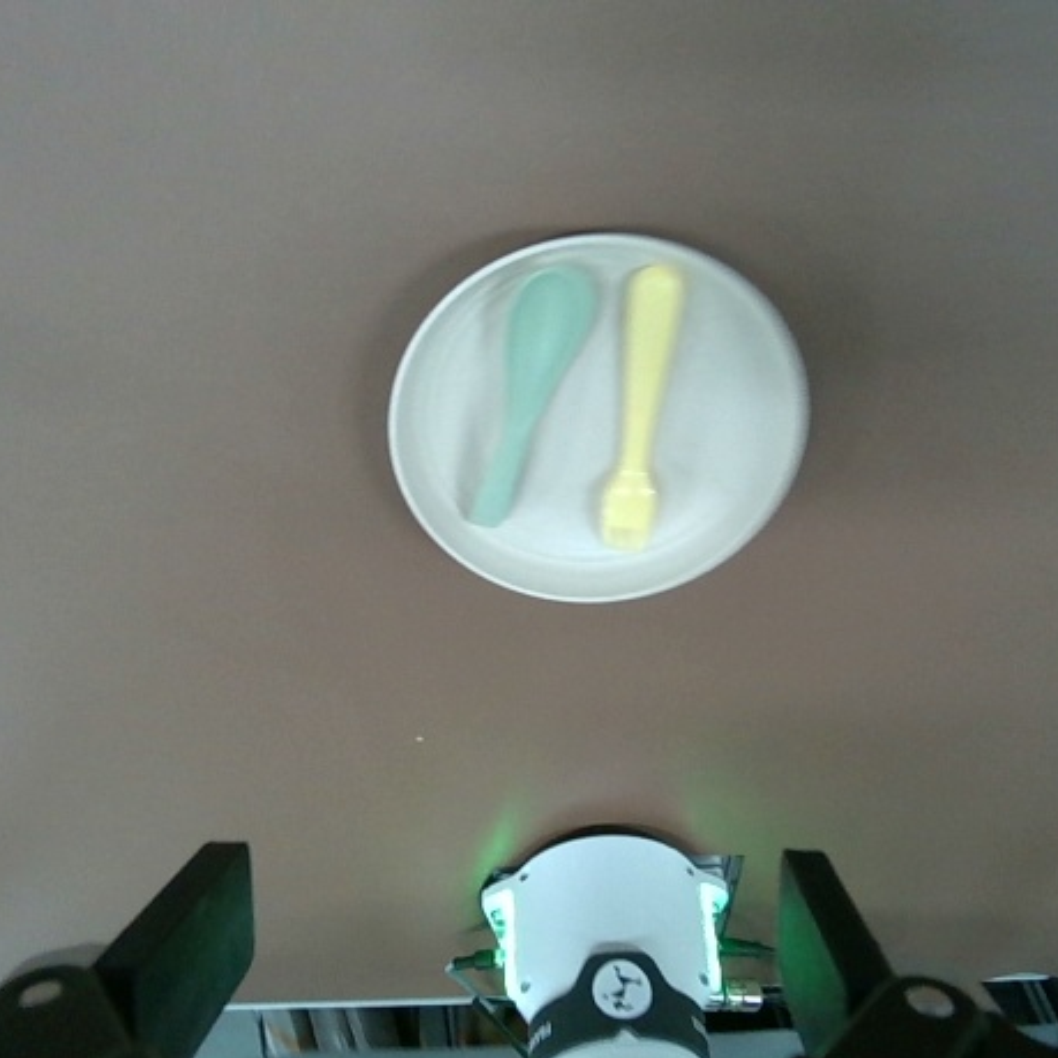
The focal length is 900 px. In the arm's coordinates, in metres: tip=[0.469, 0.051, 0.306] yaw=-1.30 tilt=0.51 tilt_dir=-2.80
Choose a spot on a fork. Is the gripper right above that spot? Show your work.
Fork: at (639, 404)
Where the gripper would land: (521, 328)
Offset right in the image ≈ 0.057 m
Offset up in the image ≈ -0.041 m
Image right, in the arm's axes = (cos(yaw), sin(yaw)) = (cos(-1.30), sin(-1.30)) = (0.267, -0.964)
Image up, in the arm's axes = (-sin(yaw), cos(yaw)) = (0.964, 0.267)
Move = offset right · image right + offset up · image up = 0.057 · (0.267, -0.964) + (-0.041) · (0.964, 0.267) = (-0.024, -0.066) m
New position = tip + move = (0.469, 0.051) + (-0.024, -0.066) = (0.445, -0.015) m
Length of the move = √((-0.024)² + (-0.066)²) = 0.070 m
Lined up (within 0.02 m)? 0.070 ≥ 0.02, so no
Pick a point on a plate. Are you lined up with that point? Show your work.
Plate: at (731, 418)
Where the gripper would land: (521, 328)
Offset right in the image ≈ 0.105 m
Offset up in the image ≈ -0.053 m
Image right, in the arm's axes = (cos(yaw), sin(yaw)) = (cos(-1.30), sin(-1.30)) = (0.267, -0.964)
Image up, in the arm's axes = (-sin(yaw), cos(yaw)) = (0.964, 0.267)
Move = offset right · image right + offset up · image up = 0.105 · (0.267, -0.964) + (-0.053) · (0.964, 0.267) = (-0.023, -0.115) m
New position = tip + move = (0.469, 0.051) + (-0.023, -0.115) = (0.446, -0.064) m
Length of the move = √((-0.023)² + (-0.115)²) = 0.117 m
Lined up (within 0.02 m)? 0.117 ≥ 0.02, so no
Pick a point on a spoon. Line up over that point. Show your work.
Spoon: at (529, 393)
Where the gripper would land: (521, 328)
Offset right in the image ≈ 0.003 m
Offset up in the image ≈ -0.032 m
Image right, in the arm's axes = (cos(yaw), sin(yaw)) = (cos(-1.30), sin(-1.30)) = (0.267, -0.964)
Image up, in the arm's axes = (-sin(yaw), cos(yaw)) = (0.964, 0.267)
Move = offset right · image right + offset up · image up = 0.003 · (0.267, -0.964) + (-0.032) · (0.964, 0.267) = (-0.030, -0.011) m
New position = tip + move = (0.469, 0.051) + (-0.030, -0.011) = (0.439, 0.040) m
Length of the move = √((-0.030)² + (-0.011)²) = 0.032 m
Lined up before moving (within 0.02 m)? 0.032 ≥ 0.02, so no
